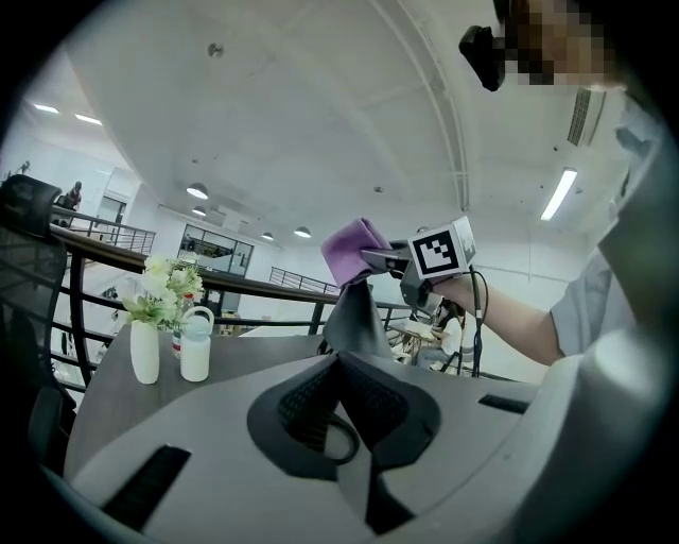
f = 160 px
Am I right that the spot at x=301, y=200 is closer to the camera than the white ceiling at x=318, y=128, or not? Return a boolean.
false
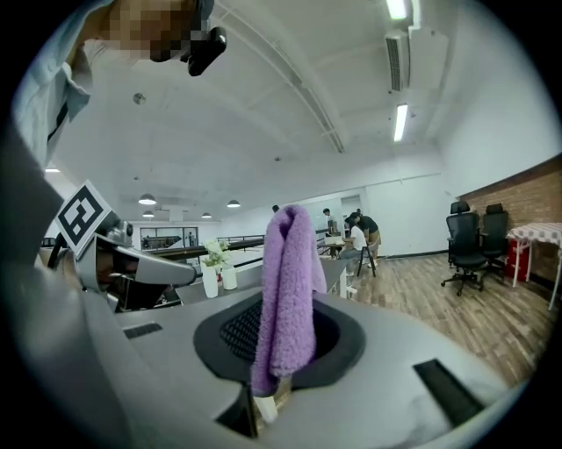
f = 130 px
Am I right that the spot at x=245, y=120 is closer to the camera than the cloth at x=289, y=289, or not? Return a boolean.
false
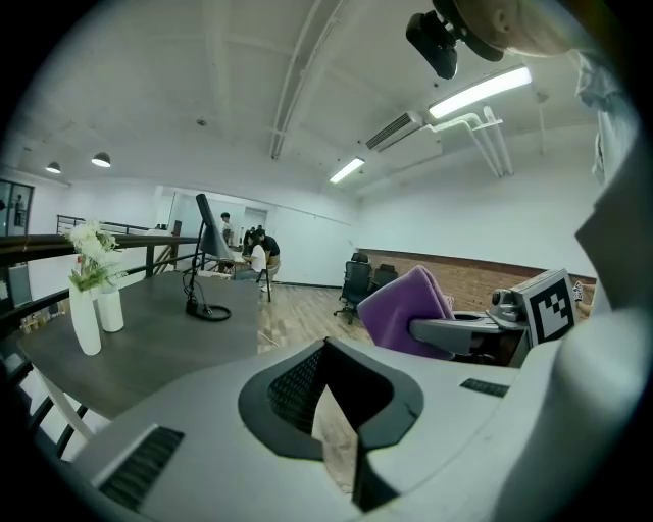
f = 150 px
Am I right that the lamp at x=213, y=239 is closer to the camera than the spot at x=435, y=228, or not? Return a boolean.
true
